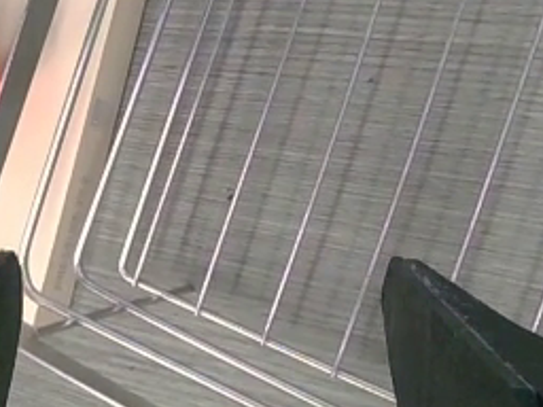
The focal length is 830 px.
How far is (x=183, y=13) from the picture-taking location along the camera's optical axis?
375 mm

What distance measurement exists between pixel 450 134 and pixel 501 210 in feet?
0.115

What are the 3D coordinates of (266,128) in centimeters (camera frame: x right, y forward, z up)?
(-0.3, 35.4, 3.2)

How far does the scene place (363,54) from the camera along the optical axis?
34.0cm

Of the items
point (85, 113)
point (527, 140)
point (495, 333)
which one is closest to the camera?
point (495, 333)

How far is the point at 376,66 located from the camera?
0.338m

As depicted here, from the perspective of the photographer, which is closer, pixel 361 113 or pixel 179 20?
pixel 361 113

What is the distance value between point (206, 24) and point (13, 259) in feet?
0.806

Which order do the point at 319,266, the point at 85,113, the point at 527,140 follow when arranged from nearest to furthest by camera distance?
the point at 527,140 → the point at 319,266 → the point at 85,113

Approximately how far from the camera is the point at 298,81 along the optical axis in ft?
1.149

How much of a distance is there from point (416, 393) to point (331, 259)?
0.209 m

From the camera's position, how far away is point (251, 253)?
350mm

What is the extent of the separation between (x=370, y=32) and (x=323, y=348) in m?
0.129

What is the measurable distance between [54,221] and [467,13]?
0.650ft

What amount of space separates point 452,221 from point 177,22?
0.153m

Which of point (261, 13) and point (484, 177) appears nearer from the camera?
point (484, 177)

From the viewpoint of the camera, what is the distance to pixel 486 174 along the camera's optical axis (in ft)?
1.039

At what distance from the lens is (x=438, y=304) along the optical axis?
0.118 meters

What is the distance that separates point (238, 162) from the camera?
1.169ft

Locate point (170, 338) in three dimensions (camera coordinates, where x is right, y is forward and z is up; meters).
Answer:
(-0.044, 0.360, -0.058)

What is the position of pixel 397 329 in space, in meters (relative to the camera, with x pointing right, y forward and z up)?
(0.021, 0.140, -0.021)

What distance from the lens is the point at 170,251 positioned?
36.4cm

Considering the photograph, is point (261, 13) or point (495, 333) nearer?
point (495, 333)
